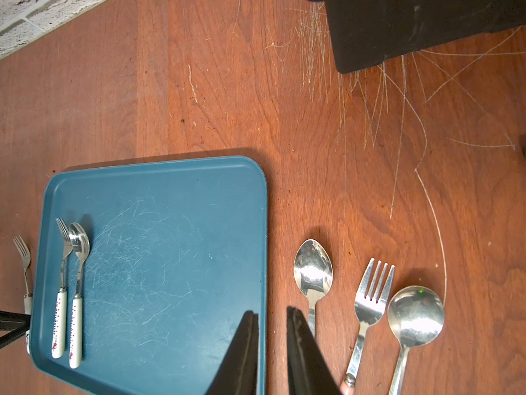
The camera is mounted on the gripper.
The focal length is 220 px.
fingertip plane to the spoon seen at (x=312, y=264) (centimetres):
9.0
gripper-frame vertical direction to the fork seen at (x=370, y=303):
down
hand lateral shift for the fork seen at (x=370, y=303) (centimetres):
right 7.7
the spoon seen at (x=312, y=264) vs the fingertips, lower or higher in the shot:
higher
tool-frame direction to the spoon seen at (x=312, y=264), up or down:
down
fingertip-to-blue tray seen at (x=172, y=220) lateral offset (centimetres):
left 12.6
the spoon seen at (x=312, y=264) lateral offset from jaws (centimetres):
right 3.1
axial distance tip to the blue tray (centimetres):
16.5
